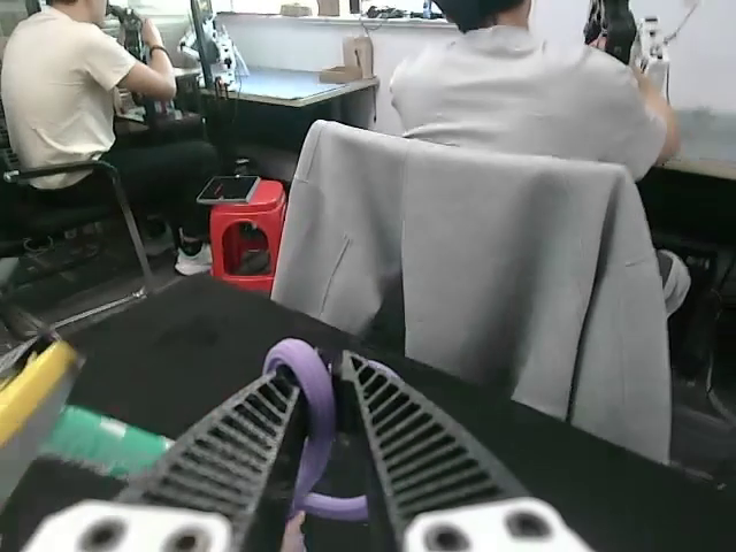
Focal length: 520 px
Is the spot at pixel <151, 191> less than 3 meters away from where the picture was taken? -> Yep.
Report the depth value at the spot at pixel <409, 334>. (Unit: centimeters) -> Close to 77.6 centimeters.
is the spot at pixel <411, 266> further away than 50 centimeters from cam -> Yep.
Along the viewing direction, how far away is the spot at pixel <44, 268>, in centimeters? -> I'd estimate 179.5 centimeters.
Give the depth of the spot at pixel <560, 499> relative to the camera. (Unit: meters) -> Estimated at 0.483 meters.
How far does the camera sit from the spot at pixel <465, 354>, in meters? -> The camera is 0.759 meters from the spot at pixel <465, 354>.
